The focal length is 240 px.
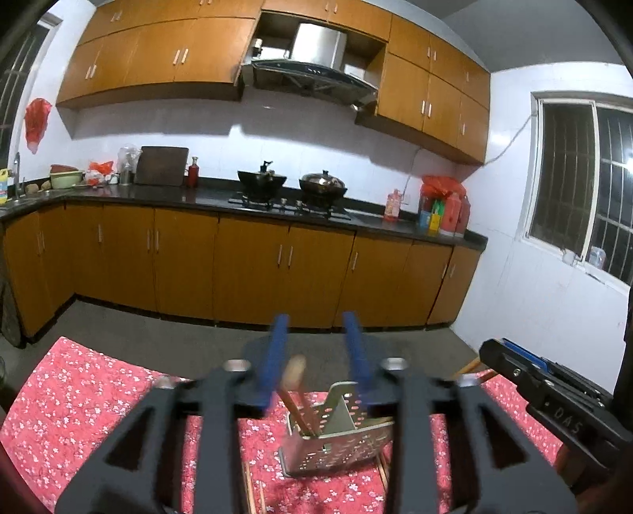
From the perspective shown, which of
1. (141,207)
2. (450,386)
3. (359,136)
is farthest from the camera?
(359,136)

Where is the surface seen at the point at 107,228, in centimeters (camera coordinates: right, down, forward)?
(-120.8, -16.5, 102.7)

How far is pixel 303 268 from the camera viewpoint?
4.536 ft

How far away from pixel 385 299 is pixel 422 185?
1.071 meters

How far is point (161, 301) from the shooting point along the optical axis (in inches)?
49.56

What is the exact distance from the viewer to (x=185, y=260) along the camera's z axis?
121.0 centimetres

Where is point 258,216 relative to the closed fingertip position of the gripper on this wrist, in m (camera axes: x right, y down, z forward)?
(-0.298, -0.243, 1.097)

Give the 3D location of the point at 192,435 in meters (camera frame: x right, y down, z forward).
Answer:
(-0.178, 0.257, 0.247)

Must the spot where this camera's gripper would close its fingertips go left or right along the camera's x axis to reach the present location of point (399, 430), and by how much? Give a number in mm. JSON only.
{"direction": "right", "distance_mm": 25}

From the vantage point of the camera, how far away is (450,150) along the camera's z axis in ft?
5.423

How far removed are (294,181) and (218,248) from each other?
2.659ft

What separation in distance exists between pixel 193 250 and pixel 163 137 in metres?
1.008

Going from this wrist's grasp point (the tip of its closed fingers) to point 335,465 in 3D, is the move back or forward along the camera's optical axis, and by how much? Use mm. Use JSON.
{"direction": "forward", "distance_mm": 98}

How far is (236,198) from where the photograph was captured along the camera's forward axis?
1.409 metres

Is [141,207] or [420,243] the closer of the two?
[141,207]

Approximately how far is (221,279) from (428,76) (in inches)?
79.07

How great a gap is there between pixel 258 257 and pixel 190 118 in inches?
47.58

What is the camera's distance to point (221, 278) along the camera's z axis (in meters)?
1.298

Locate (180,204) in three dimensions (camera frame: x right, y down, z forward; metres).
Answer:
(-0.703, -0.270, 1.107)

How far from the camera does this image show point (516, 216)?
4.443 ft

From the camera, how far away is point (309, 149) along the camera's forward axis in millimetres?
1697

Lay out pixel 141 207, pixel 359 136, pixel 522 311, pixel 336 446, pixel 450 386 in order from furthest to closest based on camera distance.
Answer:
1. pixel 359 136
2. pixel 522 311
3. pixel 141 207
4. pixel 336 446
5. pixel 450 386

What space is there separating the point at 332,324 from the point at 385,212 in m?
0.988

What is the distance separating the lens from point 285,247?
4.315 ft

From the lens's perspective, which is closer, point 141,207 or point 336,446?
point 336,446

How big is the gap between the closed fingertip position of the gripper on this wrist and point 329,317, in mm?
1472

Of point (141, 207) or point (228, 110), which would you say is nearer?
point (141, 207)
